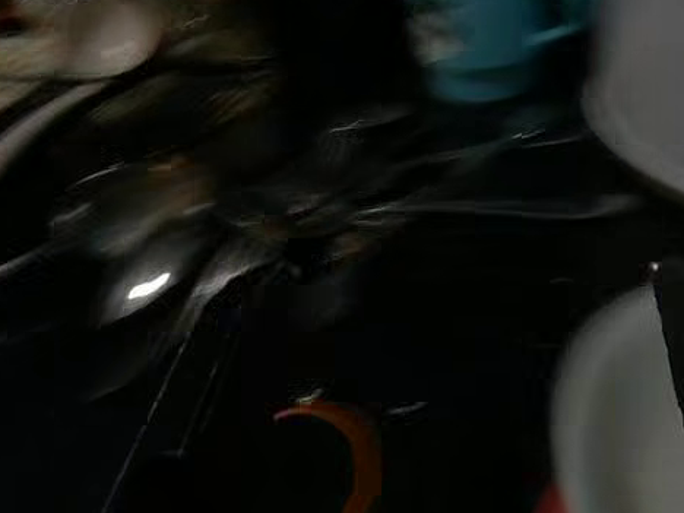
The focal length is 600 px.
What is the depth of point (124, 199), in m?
0.292
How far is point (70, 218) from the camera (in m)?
0.289
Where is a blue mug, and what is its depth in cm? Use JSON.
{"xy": [478, 19], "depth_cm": 34.7}
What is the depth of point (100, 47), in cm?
43.5
